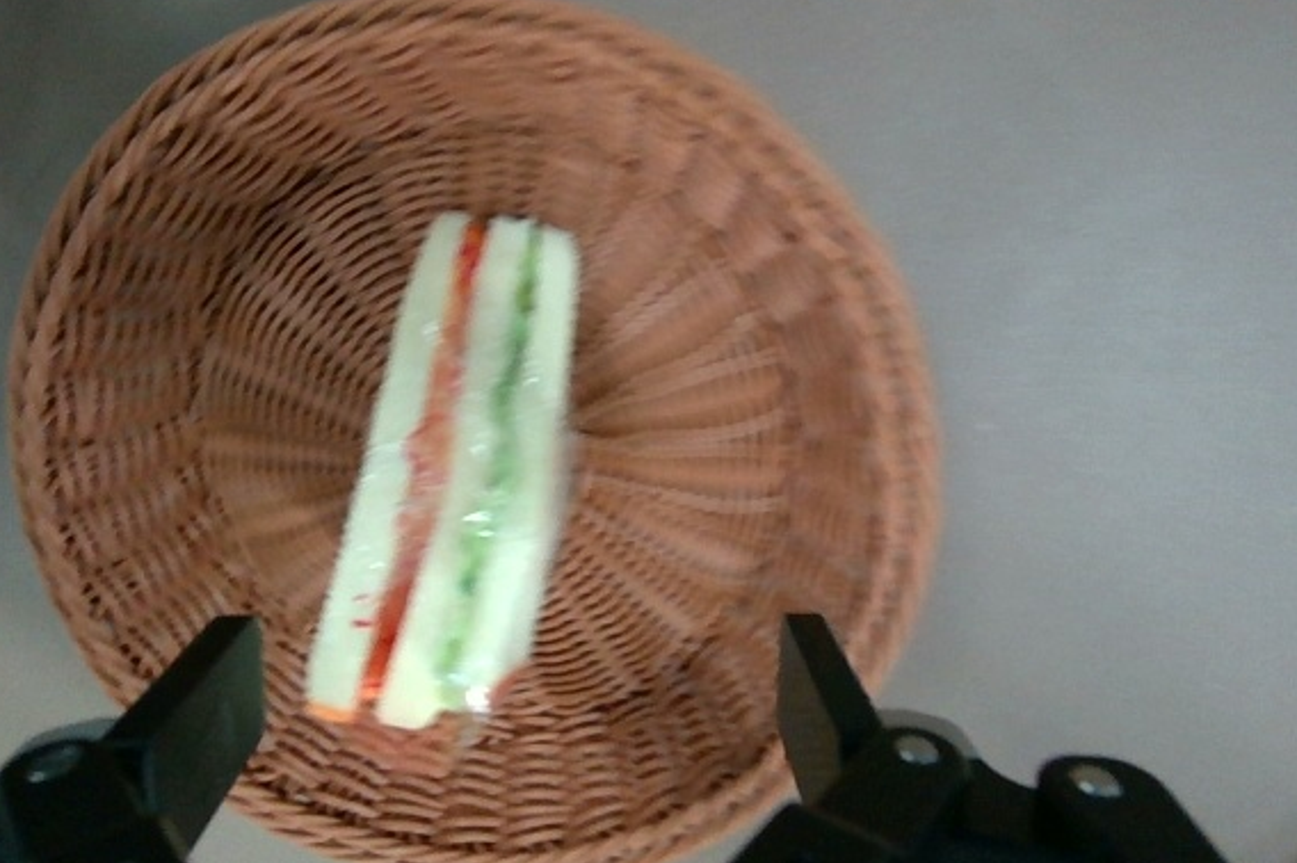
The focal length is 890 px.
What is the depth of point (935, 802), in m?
0.097
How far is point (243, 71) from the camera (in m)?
0.250
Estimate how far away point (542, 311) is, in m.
0.264
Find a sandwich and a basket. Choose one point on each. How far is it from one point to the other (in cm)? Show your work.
Sandwich: pixel (455, 469), depth ≈ 23.6 cm
Basket: pixel (195, 240), depth ≈ 29.4 cm
Difference in the image plane ≈ 12.0 cm
Depth difference = 29.4 − 23.6 = 5.8 cm
Distance = √(difference in the image plane² + depth difference²) = √(12.0² + 5.8²) = 13.3 cm
